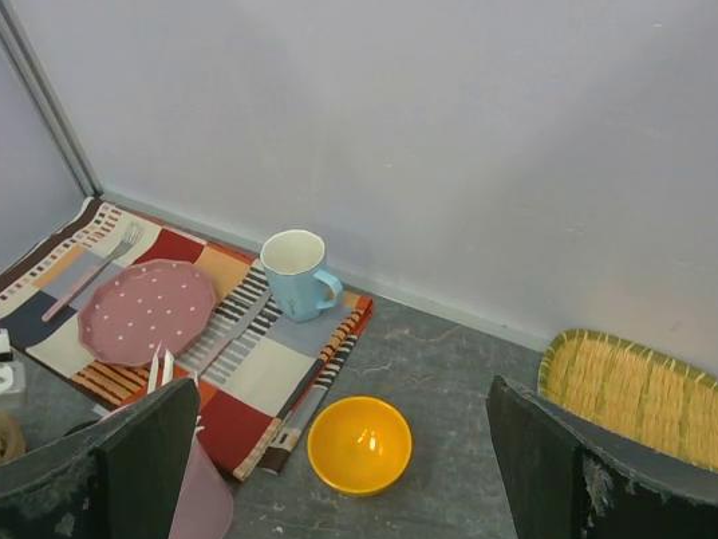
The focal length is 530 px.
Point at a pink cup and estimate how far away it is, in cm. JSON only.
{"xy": [204, 511], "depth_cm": 50.5}
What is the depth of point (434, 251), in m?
0.704
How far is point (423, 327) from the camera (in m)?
0.728
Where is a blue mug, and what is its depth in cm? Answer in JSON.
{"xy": [292, 254], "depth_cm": 69.3}
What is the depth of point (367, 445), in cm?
59.3
